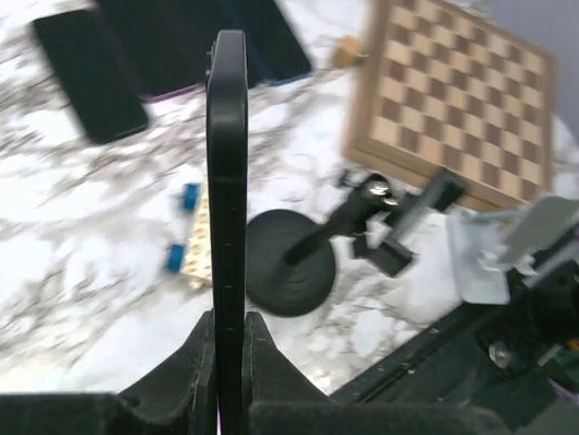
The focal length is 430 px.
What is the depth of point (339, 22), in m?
0.556
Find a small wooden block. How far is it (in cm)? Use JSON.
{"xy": [349, 49], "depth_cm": 51.3}
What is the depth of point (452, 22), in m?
0.581
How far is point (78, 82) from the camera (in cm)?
42.2
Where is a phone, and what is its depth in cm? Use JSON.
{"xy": [108, 106], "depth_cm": 42.5}
